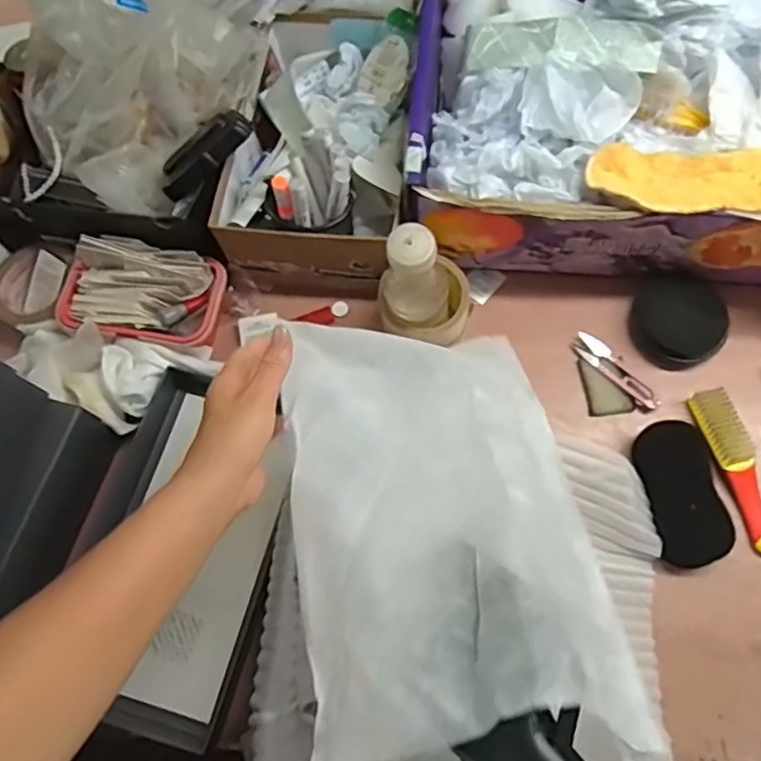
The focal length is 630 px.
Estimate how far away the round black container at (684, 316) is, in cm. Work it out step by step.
Opposite edges: (628, 322), (729, 322)
Physical size ≈ 10.5 cm
Size in the image = 729 - 628 = 101 px
Depth = focal length * physical size / size in the image = 630 * 10.5 / 101 = 65.5 cm
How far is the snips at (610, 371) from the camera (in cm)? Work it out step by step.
Opposite edges: (575, 338), (658, 407)
Physical size ≈ 11.0 cm
Size in the image = sqrt((658 - 575)^2 + (407 - 338)^2) = 108 px
Depth = focal length * physical size / size in the image = 630 * 11.0 / 108 = 64.2 cm
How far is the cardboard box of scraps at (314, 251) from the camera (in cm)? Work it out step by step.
Opposite edges: (329, 16), (266, 290)
Physical size ≈ 30.5 cm
Size in the image = sqrt((329 - 266)^2 + (290 - 16)^2) = 281 px
Depth = focal length * physical size / size in the image = 630 * 30.5 / 281 = 68.4 cm
